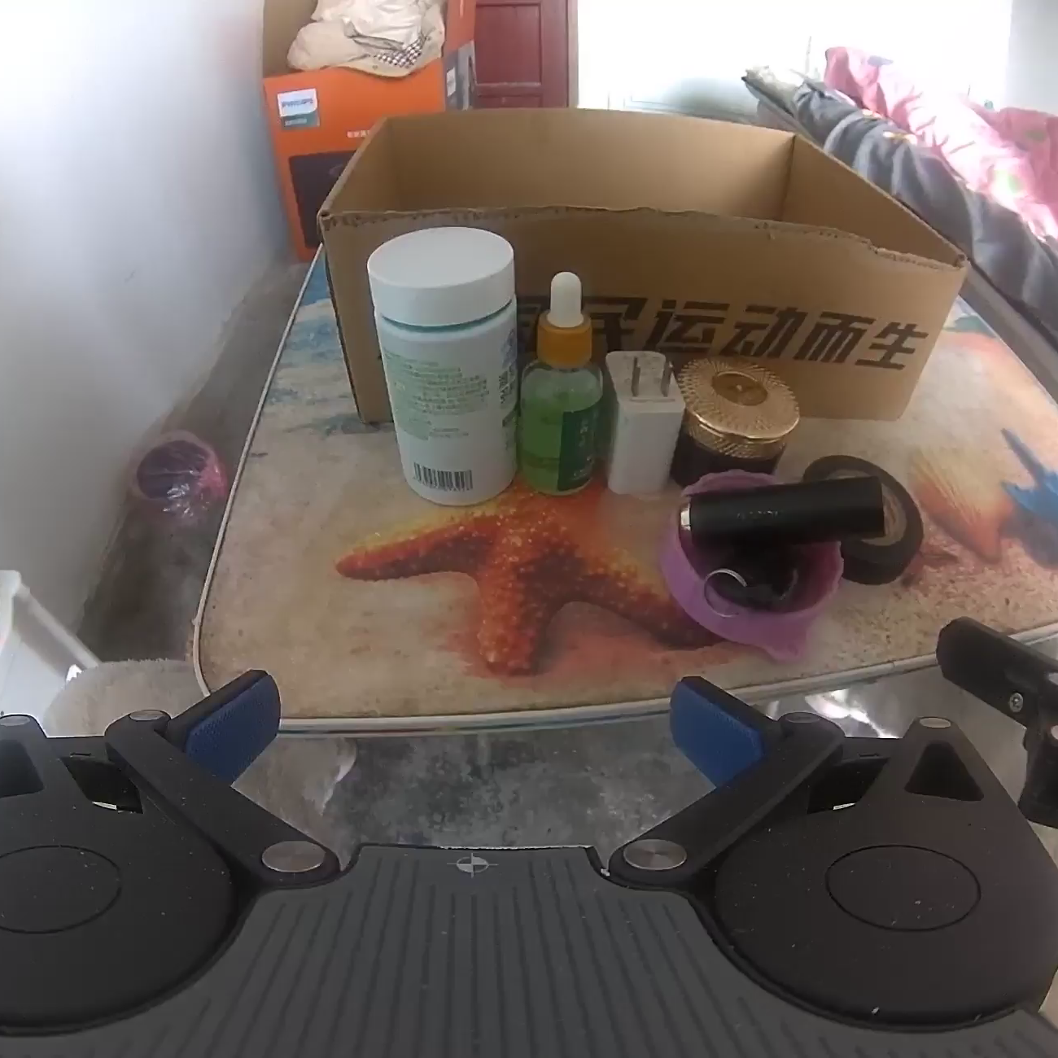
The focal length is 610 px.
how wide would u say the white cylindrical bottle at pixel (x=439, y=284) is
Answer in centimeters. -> 4.7 cm.
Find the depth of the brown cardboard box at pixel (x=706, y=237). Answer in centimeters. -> 20.9 cm.
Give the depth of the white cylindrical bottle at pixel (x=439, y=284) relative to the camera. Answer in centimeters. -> 17.9 cm.
